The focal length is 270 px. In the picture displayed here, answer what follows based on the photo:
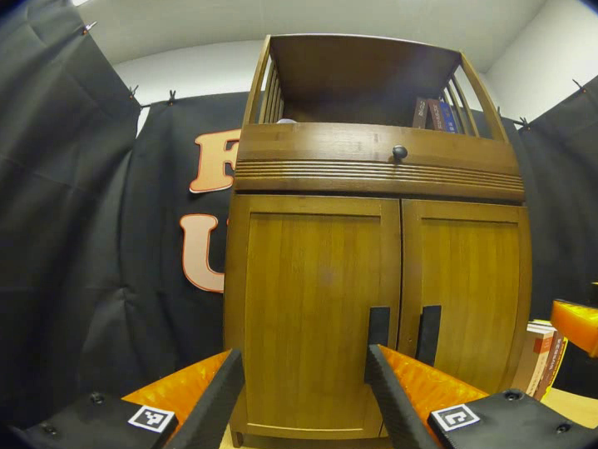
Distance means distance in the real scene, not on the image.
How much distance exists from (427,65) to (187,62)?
230.7 centimetres

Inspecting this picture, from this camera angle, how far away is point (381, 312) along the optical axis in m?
0.349

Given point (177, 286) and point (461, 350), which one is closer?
point (461, 350)

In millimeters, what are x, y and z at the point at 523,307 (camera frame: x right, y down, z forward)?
(406, 168, 331)

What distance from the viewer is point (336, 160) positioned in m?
0.444

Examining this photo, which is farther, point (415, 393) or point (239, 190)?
point (239, 190)

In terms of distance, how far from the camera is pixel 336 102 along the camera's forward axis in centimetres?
89.3

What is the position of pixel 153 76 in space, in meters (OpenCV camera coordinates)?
(-1.433, -1.659, 1.943)

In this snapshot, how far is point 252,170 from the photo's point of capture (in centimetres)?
45.0

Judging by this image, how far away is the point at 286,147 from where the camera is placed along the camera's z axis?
0.460m

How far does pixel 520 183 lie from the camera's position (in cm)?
39.3

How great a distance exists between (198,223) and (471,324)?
938mm

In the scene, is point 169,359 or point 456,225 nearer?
point 456,225

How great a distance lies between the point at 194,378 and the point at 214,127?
1.176 metres

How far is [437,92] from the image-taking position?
74.4 cm

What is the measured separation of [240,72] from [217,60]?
366mm

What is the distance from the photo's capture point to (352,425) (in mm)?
344
